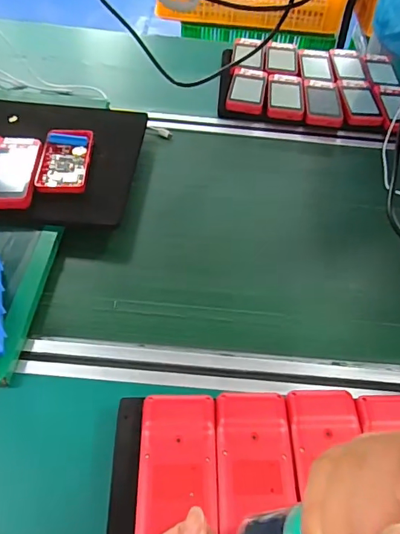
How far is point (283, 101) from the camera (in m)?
0.768
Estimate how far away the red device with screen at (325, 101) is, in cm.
77.3
